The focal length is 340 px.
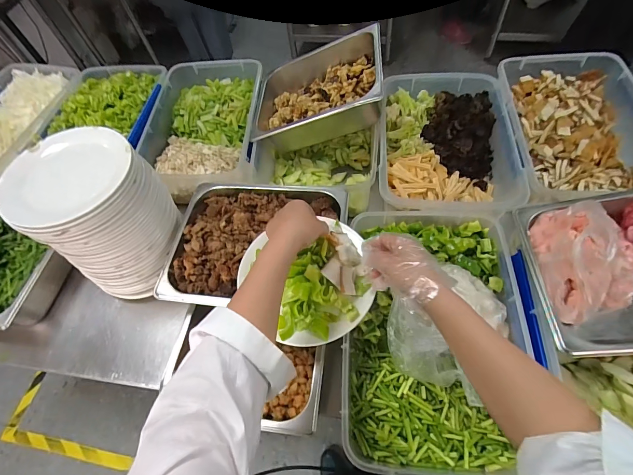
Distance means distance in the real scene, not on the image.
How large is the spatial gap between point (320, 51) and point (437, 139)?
376mm

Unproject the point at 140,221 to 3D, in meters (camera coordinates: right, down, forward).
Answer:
(-0.325, -0.030, 0.627)

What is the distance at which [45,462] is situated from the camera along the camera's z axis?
4.565ft

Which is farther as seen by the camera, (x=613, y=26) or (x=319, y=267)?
(x=613, y=26)

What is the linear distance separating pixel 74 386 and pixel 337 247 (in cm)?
152.4

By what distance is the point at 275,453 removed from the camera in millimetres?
1210

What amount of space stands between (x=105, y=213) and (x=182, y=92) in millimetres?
560

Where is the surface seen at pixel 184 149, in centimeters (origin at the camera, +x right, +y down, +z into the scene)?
(-34.4, -23.1, 88.7)

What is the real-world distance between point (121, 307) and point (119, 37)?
2079mm

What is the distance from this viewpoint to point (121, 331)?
711 millimetres

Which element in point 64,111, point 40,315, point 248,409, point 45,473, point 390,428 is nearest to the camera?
point 248,409

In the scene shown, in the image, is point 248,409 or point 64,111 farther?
point 64,111

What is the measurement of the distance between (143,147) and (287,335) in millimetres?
631

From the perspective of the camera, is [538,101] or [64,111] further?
[64,111]

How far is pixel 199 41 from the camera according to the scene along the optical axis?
2218 millimetres

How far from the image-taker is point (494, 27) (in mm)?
2062

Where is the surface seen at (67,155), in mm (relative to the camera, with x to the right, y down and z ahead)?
(-437, -144, 594)

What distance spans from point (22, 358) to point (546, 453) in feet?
3.00

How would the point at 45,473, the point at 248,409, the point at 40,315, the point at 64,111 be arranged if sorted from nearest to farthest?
the point at 248,409
the point at 40,315
the point at 64,111
the point at 45,473

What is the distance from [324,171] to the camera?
846 mm

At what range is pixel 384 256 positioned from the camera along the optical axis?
44.7 centimetres

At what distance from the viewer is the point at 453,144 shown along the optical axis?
794mm

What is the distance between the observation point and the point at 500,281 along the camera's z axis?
59.6 centimetres
